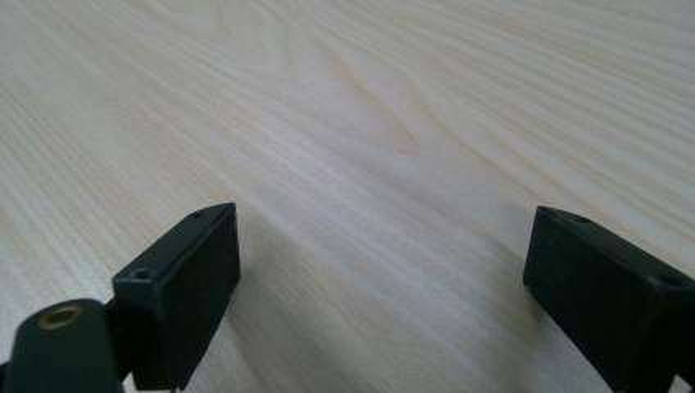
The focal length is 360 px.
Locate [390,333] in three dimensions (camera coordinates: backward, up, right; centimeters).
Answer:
(-9.5, -3.7, 1.2)

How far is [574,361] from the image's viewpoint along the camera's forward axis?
9.2 cm

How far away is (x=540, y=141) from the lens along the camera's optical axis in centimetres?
12.6

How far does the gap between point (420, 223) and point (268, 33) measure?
106mm

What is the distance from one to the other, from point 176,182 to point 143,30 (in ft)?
0.273

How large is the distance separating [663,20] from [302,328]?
201mm

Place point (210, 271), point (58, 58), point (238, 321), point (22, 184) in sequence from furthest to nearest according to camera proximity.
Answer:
point (58, 58) → point (22, 184) → point (238, 321) → point (210, 271)

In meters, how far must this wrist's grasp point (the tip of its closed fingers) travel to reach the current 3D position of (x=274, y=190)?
0.034

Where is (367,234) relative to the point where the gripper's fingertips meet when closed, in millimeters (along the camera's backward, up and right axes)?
(4, -5, -2)

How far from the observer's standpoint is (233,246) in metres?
0.084

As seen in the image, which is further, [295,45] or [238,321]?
[295,45]

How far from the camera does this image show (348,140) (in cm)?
12.6

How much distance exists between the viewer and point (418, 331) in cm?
9.5

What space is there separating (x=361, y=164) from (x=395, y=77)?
44 mm

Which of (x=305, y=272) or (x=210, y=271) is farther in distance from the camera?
(x=305, y=272)

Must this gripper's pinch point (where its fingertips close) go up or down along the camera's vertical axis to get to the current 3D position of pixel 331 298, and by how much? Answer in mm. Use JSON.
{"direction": "down", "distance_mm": 22}

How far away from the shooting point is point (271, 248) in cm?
10.7

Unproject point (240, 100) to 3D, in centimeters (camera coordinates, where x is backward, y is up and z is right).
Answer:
(-13.4, 3.6, -4.0)

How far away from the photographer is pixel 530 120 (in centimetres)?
13.1

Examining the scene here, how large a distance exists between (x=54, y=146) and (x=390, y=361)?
133 millimetres

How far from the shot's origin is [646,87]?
5.47 inches

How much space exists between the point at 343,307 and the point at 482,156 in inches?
2.75

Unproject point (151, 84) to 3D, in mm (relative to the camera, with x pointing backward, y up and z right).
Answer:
(-138, 44, -76)

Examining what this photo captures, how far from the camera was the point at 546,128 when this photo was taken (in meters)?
0.129

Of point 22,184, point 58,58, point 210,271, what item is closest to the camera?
point 210,271

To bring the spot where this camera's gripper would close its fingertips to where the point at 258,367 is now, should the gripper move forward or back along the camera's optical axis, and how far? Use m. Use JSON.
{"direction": "back", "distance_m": 0.021}
